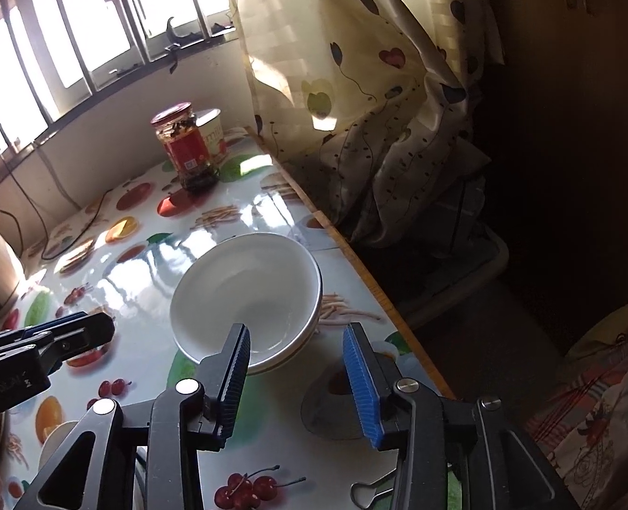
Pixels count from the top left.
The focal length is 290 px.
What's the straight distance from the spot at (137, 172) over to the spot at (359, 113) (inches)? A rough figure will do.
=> 20in
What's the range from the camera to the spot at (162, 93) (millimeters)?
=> 483mm
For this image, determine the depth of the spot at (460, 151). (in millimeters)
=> 623mm
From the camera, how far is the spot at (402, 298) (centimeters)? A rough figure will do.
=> 57cm
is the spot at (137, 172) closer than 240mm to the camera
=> No
